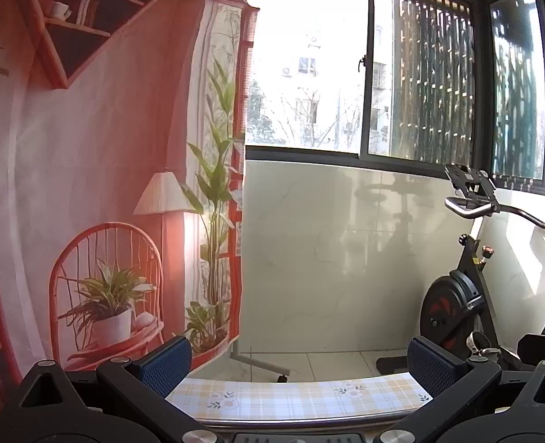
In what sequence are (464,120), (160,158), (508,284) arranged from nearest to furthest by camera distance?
(160,158) < (508,284) < (464,120)

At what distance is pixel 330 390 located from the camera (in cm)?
65.2

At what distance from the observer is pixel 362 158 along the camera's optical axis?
1.661 meters

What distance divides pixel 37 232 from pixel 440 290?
1.588 m

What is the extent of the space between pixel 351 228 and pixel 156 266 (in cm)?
100.0

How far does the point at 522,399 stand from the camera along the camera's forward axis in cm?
5.6

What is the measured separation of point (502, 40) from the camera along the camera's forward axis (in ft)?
4.800

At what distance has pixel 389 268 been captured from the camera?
65.86 inches

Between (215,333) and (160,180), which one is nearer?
(160,180)

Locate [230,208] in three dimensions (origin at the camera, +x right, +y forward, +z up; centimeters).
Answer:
(-16.8, 132.8, 5.1)

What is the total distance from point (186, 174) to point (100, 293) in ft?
1.534

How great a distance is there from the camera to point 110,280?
2.669ft

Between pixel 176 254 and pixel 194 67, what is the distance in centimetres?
62.2

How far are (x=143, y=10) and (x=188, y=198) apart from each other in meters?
0.624

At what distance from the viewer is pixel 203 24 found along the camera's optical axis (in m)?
1.007

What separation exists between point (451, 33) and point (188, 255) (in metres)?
1.966

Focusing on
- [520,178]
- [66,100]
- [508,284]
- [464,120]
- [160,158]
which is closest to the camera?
[66,100]

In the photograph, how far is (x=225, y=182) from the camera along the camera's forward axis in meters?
1.277

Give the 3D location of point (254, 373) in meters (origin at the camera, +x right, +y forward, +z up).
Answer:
(-0.094, 1.468, -0.709)

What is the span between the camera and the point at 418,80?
1715 millimetres

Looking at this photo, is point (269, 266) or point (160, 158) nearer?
point (160, 158)

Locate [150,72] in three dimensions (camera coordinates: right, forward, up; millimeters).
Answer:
(-351, 850, 432)
